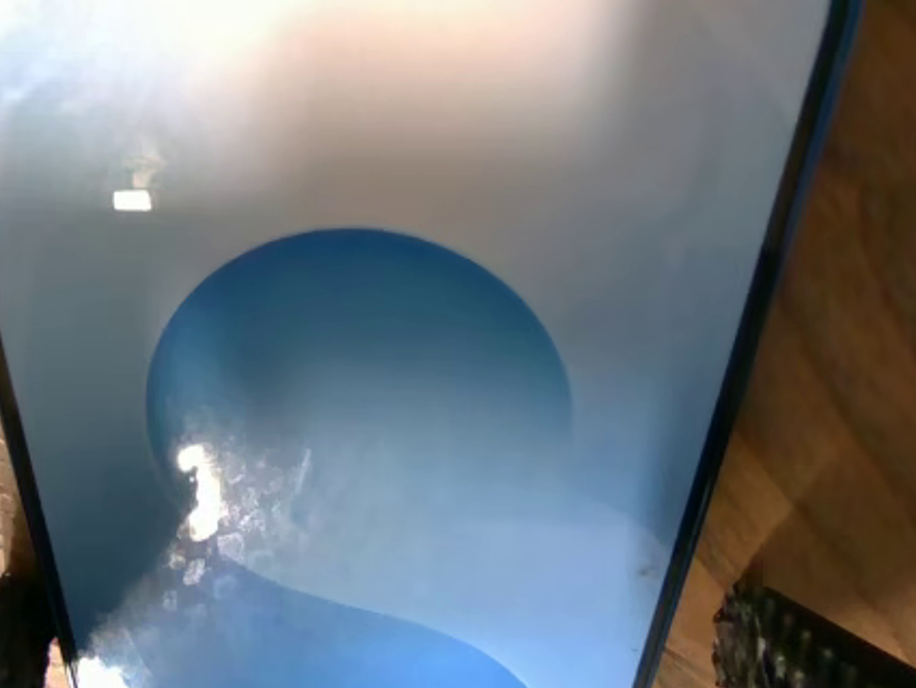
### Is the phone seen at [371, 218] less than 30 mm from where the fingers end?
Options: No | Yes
No

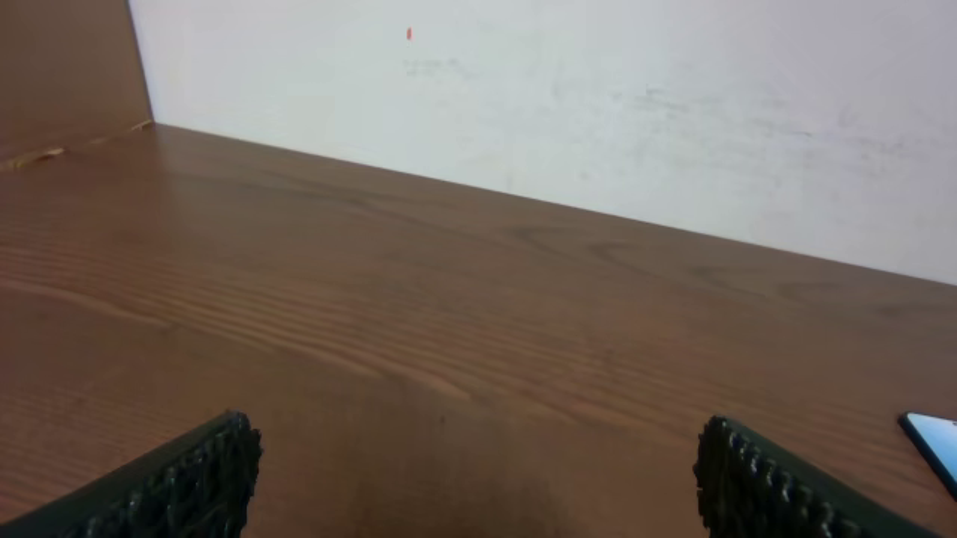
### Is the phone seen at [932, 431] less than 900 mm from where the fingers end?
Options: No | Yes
Yes

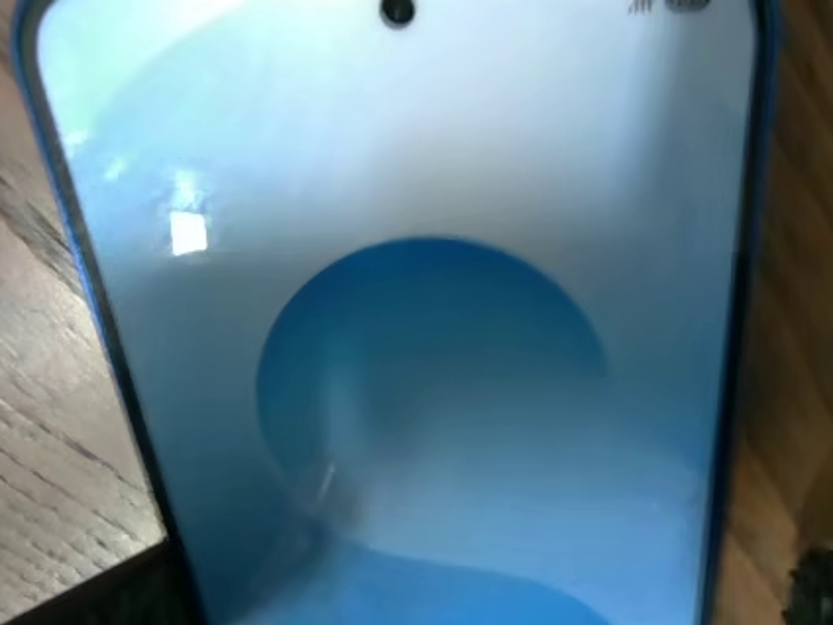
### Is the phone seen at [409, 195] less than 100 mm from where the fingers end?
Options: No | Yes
Yes

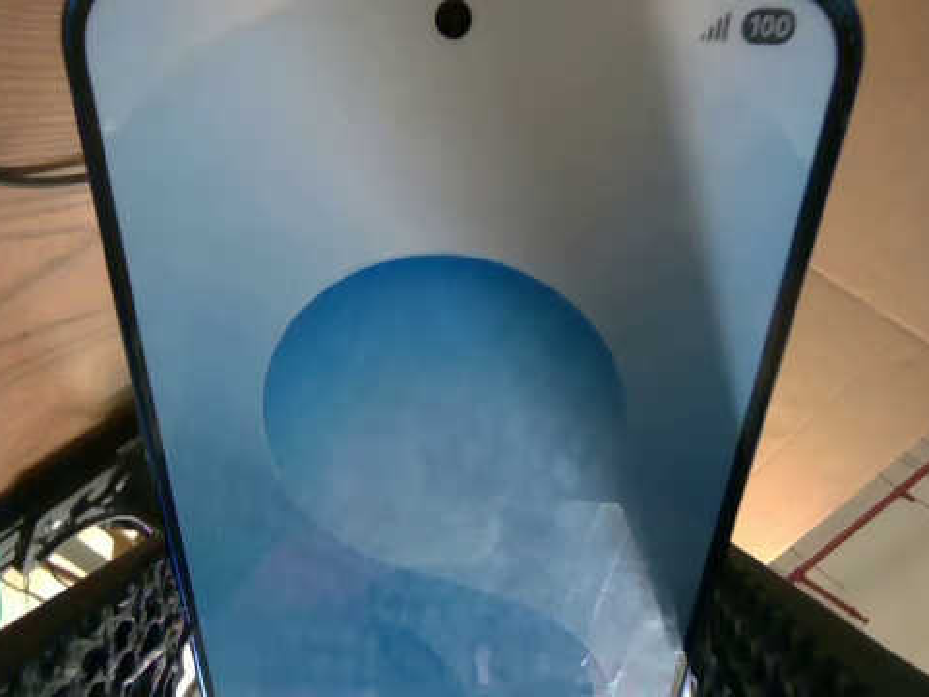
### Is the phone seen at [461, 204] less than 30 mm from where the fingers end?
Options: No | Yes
No

